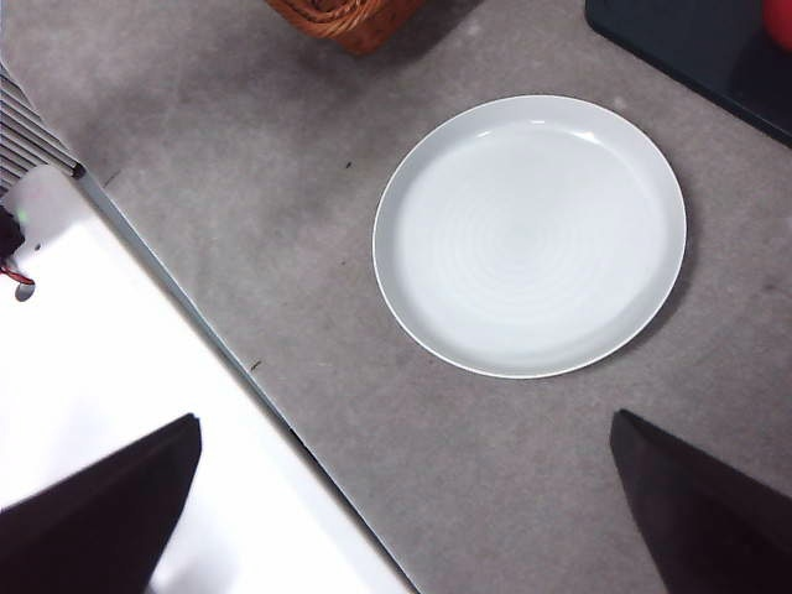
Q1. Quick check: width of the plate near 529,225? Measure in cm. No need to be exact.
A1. Just about 18 cm.

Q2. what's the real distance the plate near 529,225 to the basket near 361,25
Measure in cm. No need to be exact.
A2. The distance is about 19 cm.

